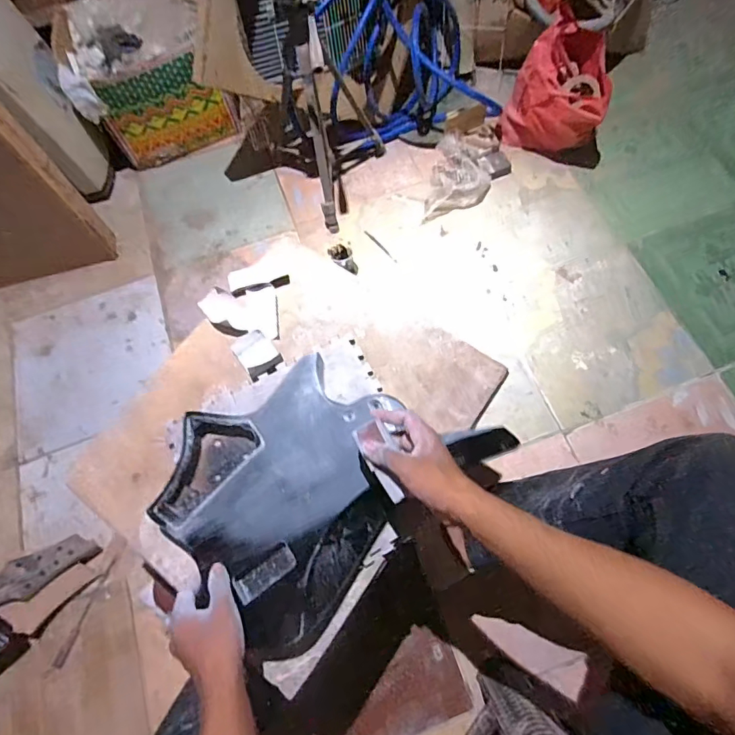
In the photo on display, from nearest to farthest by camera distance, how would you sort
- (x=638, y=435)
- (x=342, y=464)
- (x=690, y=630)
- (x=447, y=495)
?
(x=690, y=630) < (x=447, y=495) < (x=342, y=464) < (x=638, y=435)

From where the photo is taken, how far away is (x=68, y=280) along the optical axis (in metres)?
1.33

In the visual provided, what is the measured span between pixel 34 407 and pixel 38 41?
89.8 centimetres

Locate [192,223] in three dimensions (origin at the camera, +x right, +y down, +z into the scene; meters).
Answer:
(-0.483, -0.401, 1.325)

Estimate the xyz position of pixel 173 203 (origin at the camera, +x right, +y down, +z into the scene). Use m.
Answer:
(-0.549, -0.466, 1.355)

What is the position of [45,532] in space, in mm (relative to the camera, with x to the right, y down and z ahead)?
(-692, 355, 1059)

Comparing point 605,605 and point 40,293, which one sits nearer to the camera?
point 605,605

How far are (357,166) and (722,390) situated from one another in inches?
43.90

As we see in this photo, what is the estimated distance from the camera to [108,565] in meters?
1.03

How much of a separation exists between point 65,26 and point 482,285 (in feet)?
4.21

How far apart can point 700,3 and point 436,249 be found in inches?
40.15

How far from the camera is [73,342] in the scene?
1240 millimetres

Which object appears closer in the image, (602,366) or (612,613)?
(612,613)

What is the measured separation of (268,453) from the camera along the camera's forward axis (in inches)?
24.84

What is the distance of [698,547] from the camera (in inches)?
17.84

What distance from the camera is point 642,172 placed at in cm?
127.2

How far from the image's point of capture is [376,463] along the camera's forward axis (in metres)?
0.52

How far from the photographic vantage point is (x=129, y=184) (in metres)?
1.44

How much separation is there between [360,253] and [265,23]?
566 mm

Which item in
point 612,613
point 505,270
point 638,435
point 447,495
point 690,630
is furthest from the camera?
point 505,270

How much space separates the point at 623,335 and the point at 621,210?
0.38 m

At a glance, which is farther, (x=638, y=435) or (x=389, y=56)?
(x=389, y=56)

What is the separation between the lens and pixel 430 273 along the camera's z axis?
1241 millimetres
